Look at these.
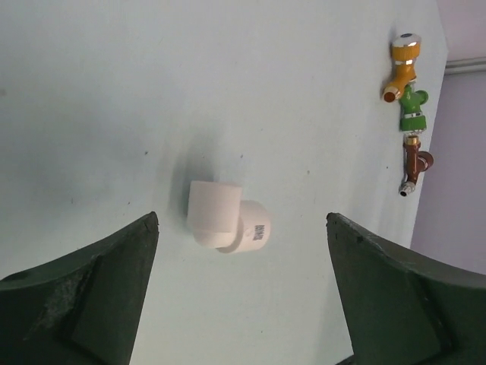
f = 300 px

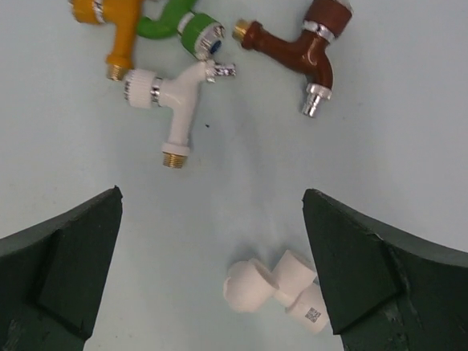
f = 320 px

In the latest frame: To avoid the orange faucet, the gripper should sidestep right.
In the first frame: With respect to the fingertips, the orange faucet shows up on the right side of the frame.
